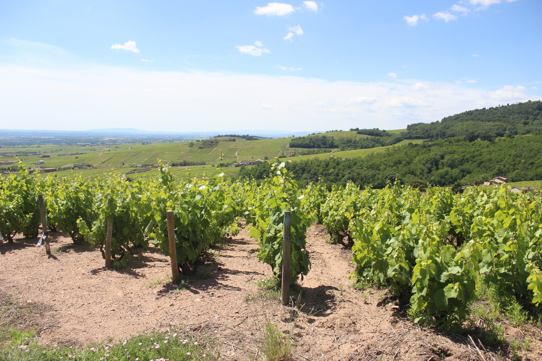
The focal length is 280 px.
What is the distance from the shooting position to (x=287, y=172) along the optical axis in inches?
199

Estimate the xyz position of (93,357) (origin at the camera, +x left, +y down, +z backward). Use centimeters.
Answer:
(187, 186, -292)

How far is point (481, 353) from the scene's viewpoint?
9.46 feet

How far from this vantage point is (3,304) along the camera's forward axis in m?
4.05

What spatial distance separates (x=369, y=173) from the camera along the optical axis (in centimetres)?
5481

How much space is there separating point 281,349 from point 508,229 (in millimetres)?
3716

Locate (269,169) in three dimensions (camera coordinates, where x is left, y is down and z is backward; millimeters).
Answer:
(25, -201, -4922)

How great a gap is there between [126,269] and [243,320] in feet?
10.9

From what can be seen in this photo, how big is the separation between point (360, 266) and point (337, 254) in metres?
2.88

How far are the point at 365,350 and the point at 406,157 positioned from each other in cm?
6871

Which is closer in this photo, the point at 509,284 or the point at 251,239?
the point at 509,284

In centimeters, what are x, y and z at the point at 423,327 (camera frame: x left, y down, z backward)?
(-190, 184, -346)

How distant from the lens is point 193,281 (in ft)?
17.1

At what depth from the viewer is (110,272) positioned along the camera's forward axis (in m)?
5.63

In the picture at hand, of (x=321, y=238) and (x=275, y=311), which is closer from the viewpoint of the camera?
(x=275, y=311)

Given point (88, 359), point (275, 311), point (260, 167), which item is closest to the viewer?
point (88, 359)

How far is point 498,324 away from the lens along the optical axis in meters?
3.56

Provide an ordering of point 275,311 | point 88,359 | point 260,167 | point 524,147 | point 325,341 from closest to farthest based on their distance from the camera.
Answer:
point 88,359 < point 325,341 < point 275,311 < point 260,167 < point 524,147

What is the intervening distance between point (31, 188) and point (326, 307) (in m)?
8.70

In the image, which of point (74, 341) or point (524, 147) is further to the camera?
point (524, 147)

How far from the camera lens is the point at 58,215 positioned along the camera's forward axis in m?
6.87

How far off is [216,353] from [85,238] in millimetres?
4524

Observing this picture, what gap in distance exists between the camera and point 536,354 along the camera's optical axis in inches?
119
